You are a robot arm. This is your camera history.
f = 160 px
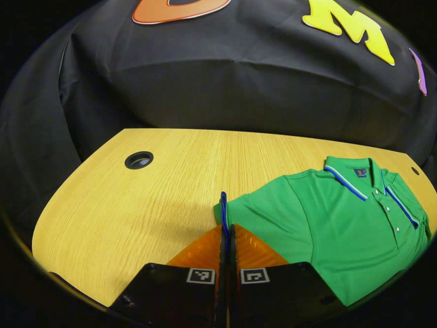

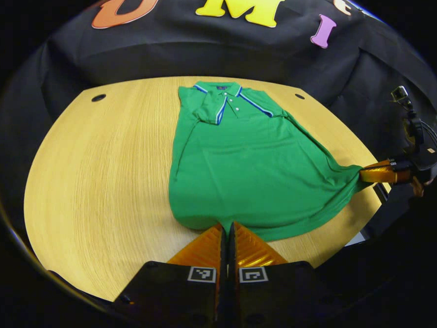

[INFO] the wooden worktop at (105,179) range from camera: 200 mm
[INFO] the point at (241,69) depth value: 563 mm
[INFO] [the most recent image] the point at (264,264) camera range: 76 mm
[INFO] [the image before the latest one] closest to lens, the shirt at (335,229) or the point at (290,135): the shirt at (335,229)
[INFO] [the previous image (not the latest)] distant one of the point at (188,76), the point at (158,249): the point at (188,76)
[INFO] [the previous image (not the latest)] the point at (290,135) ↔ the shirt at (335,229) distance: 248 mm
